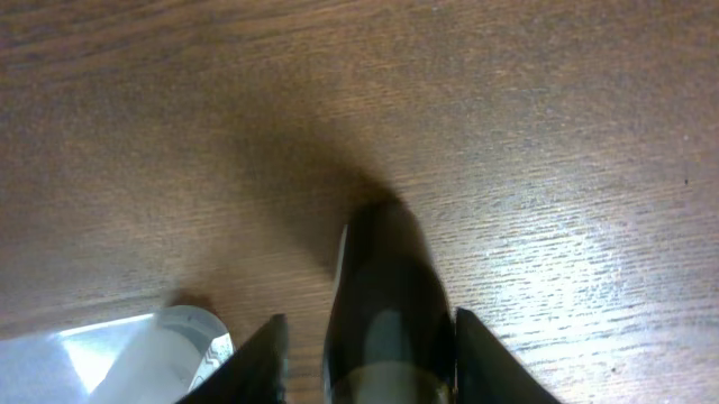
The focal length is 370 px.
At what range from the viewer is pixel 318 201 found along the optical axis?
0.493 feet

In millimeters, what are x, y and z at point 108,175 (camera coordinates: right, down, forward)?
(-101, -10, 147)

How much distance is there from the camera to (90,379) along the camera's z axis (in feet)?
0.592

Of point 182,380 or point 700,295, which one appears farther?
point 700,295

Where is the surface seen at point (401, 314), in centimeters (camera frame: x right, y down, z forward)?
(1.0, 2.6, 8.4)

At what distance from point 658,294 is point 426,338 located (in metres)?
0.149

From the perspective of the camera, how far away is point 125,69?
13.4 centimetres

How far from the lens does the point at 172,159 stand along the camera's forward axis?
14.5 cm

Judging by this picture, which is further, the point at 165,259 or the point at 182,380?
the point at 165,259

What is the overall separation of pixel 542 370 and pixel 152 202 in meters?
0.198

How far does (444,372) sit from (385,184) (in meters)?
0.082

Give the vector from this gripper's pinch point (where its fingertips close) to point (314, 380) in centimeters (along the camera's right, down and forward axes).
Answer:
(-2.1, 5.5, 8.6)

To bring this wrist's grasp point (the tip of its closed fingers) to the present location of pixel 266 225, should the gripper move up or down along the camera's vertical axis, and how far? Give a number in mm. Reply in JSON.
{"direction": "up", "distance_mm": 25}

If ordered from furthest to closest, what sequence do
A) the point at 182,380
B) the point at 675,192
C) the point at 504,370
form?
the point at 675,192 > the point at 182,380 > the point at 504,370

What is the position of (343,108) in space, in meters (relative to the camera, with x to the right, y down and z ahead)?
(-0.005, -0.035, 0.138)

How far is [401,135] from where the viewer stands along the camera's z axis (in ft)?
0.465

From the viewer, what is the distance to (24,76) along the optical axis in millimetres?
135

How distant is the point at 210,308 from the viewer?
167 millimetres

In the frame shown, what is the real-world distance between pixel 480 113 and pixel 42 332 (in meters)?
0.221

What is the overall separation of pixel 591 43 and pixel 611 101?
0.024m

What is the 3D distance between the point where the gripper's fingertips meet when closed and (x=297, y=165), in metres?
0.074

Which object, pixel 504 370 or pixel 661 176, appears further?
pixel 661 176

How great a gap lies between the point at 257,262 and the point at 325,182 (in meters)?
0.048

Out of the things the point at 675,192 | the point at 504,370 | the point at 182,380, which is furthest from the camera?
the point at 675,192

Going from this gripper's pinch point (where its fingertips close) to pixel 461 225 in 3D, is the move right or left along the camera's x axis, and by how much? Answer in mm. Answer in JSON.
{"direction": "right", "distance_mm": 44}

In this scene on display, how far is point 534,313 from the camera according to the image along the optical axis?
0.168 m

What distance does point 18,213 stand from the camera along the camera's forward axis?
0.152 meters
